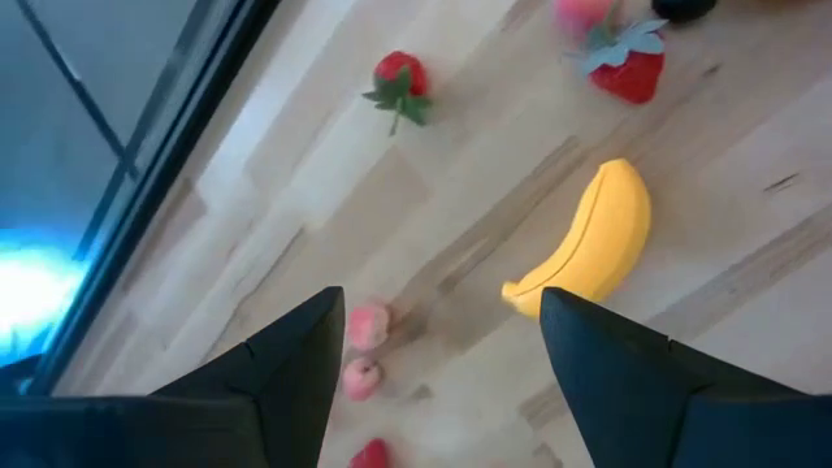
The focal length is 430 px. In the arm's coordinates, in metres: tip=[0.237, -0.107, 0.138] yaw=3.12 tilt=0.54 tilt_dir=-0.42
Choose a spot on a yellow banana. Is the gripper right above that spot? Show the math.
Yellow banana: pixel (592, 254)
Where the gripper would land: (561, 230)
Error right in the picture ≈ 0.019 m
Error up in the picture ≈ -0.007 m
Picture right, in the arm's axes = (cos(yaw), sin(yaw)) = (cos(3.12), sin(3.12)) = (-1.000, 0.022)
Picture up, in the arm's axes = (-sin(yaw), cos(yaw)) = (-0.022, -1.000)
Move = error right × picture right + error up × picture up = 0.019 × (-1.000, 0.022) + (-0.007) × (-0.022, -1.000) = (-0.019, 0.007) m
New position = tip + move = (0.237, -0.107) + (-0.019, 0.007) = (0.218, -0.100) m
Length of the move = √((-0.019)² + 0.007²) = 0.02025 m
Lined up (within 0.02 m)? 0.02025 ≥ 0.02, so no
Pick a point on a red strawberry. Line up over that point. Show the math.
Red strawberry: pixel (628, 68)
Where the gripper would land: (561, 230)
Error right in the picture ≈ 0.029 m
Error up in the picture ≈ 0.079 m
Picture right, in the arm's axes = (cos(yaw), sin(yaw)) = (cos(3.12), sin(3.12)) = (-1.000, 0.022)
Picture up, in the arm's axes = (-sin(yaw), cos(yaw)) = (-0.022, -1.000)
Move = error right × picture right + error up × picture up = 0.029 × (-1.000, 0.022) + 0.079 × (-0.022, -1.000) = (-0.031, -0.078) m
New position = tip + move = (0.237, -0.107) + (-0.031, -0.078) = (0.206, -0.185) m
Length of the move = √((-0.031)² + (-0.078)²) = 0.084 m
Already lined up (within 0.02 m)? 0.084 ≥ 0.02, so no
